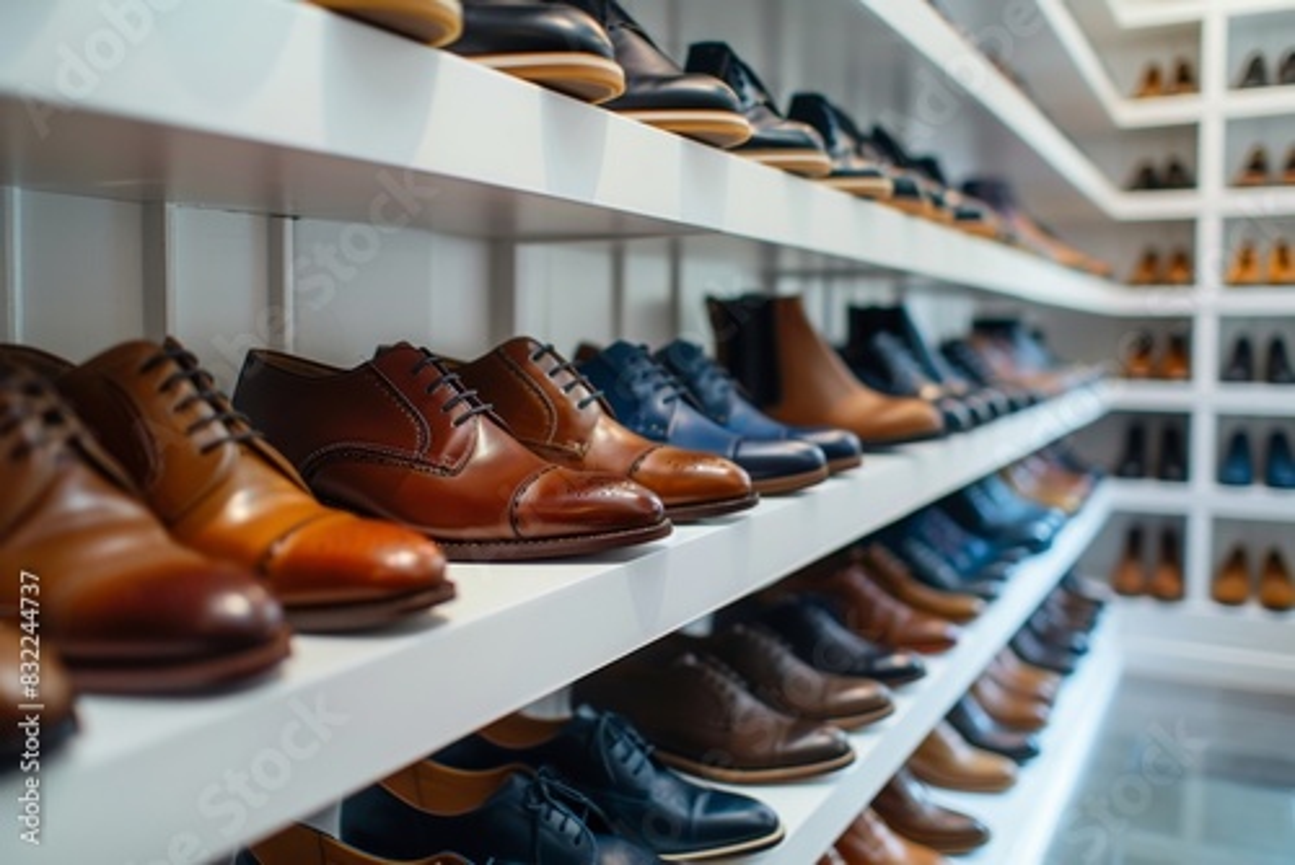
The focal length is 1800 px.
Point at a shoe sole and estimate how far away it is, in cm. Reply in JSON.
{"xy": [552, 545], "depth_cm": 109.3}
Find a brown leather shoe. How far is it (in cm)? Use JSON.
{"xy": [436, 457], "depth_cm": 107.9}
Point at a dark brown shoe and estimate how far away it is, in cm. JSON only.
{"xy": [247, 490], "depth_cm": 92.2}
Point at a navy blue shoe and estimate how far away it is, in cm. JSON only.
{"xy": [690, 426], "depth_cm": 141.1}
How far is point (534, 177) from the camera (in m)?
1.059
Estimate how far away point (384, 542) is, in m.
0.919
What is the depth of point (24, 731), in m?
0.768
